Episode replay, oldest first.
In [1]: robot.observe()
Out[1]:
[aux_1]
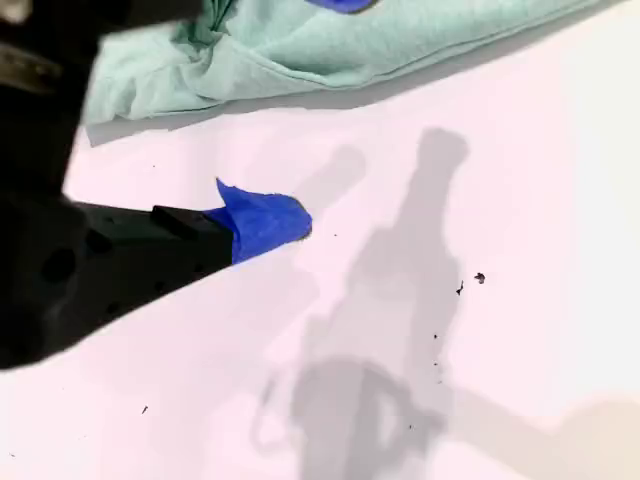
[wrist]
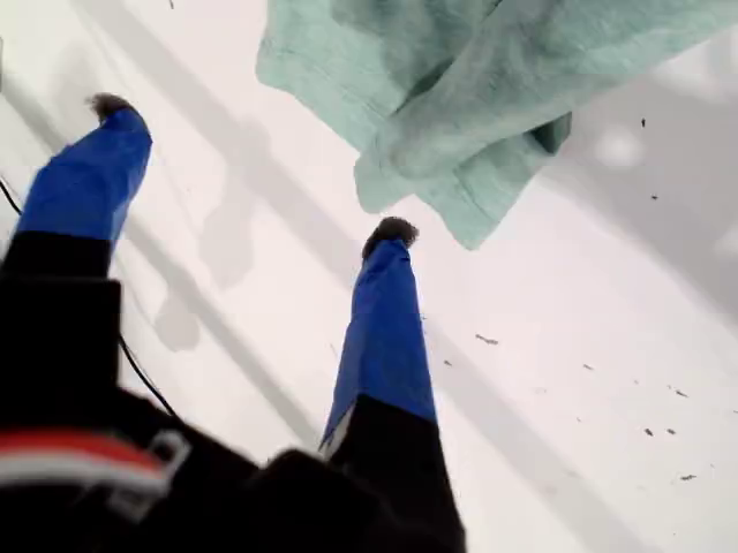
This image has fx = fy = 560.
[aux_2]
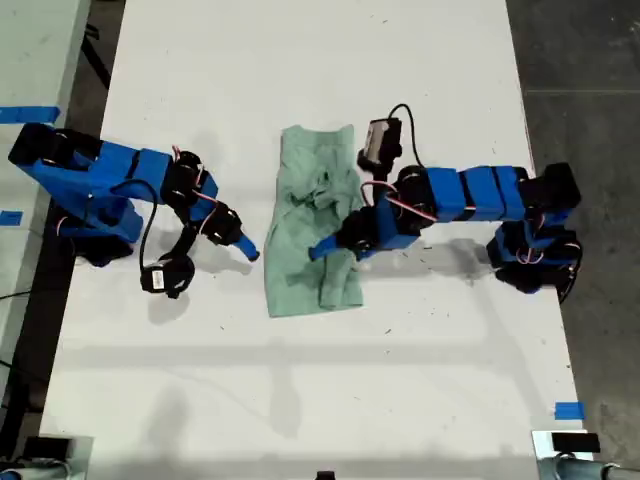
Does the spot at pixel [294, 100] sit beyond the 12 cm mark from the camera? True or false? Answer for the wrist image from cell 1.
true
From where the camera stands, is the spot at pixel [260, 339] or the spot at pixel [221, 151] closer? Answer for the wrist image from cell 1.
spot at pixel [221, 151]
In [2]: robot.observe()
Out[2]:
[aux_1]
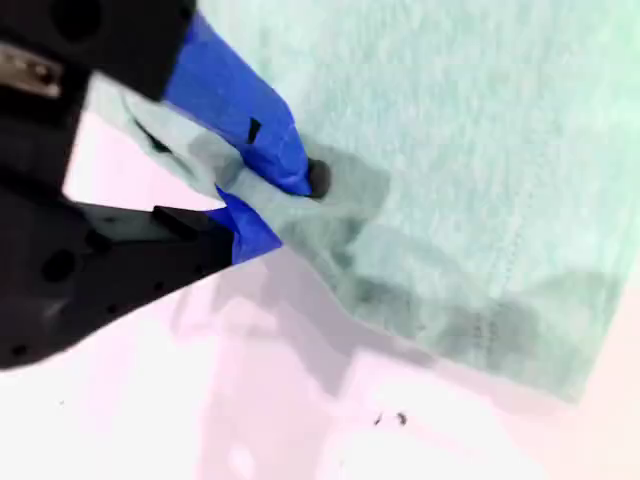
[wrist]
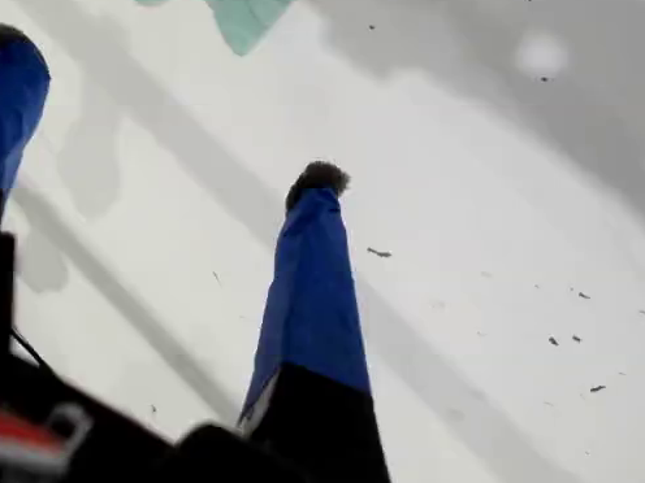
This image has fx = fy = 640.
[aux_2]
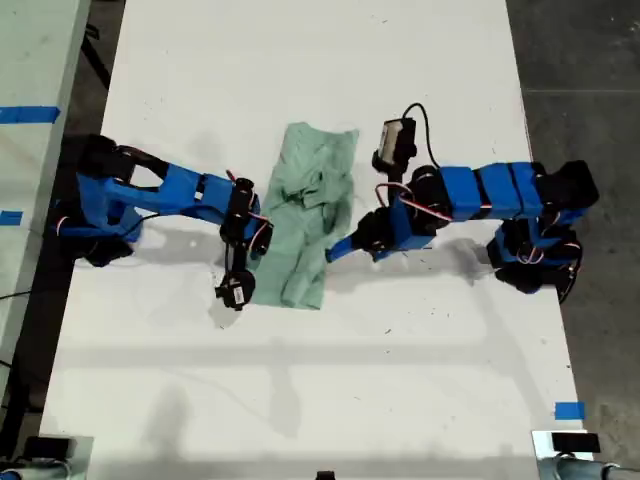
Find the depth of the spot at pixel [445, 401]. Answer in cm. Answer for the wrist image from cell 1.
31.5
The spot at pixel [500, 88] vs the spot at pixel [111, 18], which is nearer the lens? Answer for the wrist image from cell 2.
spot at pixel [500, 88]
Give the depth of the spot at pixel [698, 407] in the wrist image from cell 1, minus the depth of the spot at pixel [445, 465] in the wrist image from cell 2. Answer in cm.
-10.3
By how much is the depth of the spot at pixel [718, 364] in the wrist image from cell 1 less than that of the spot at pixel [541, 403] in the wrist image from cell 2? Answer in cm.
6.3
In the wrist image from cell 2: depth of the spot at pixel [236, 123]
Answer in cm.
28.1
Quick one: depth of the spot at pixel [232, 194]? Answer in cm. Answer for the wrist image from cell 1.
32.9
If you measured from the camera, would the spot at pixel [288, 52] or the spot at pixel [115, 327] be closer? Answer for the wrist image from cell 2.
spot at pixel [288, 52]
